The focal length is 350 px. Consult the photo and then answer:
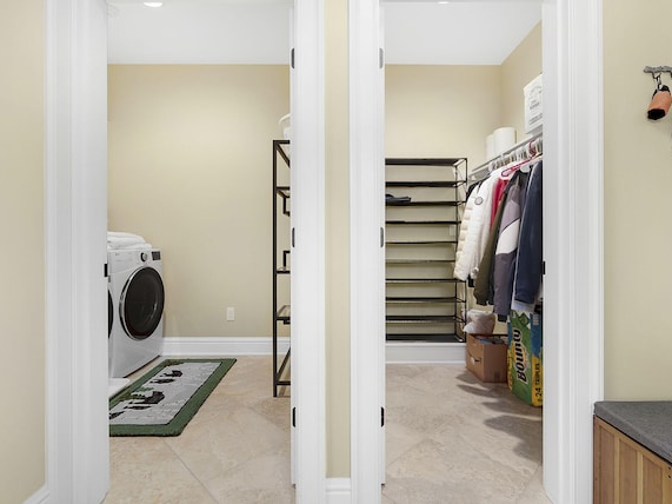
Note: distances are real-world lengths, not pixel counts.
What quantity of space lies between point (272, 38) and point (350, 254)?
7.93 ft

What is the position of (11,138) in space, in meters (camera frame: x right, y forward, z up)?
(-1.04, 1.17, 0.36)

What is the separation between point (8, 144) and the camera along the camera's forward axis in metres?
1.16

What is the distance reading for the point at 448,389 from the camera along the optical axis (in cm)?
247

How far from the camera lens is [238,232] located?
10.9 feet

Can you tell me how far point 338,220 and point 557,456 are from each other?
1244 millimetres

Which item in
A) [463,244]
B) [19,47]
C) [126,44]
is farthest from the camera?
[126,44]

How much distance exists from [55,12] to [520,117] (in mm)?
3065

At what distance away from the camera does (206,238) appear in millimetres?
3338

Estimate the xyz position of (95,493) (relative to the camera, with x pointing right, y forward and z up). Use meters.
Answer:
(-0.93, 1.41, -0.94)

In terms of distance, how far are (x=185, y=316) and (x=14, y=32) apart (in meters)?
2.54

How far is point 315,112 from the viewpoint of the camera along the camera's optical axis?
1.32 metres

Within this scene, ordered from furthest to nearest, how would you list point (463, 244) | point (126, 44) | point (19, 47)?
point (126, 44) → point (463, 244) → point (19, 47)

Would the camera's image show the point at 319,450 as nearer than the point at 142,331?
Yes

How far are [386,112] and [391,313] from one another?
1.91 metres

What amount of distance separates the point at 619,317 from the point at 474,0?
6.83 ft

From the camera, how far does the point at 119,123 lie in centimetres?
332

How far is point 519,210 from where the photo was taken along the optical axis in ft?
6.31

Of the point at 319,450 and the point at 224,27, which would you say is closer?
the point at 319,450

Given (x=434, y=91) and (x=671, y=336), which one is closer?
(x=671, y=336)

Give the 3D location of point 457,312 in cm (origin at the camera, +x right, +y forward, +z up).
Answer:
(116, 332, -58)

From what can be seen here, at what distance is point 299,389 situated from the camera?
133 centimetres

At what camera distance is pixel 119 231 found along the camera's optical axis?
132 inches
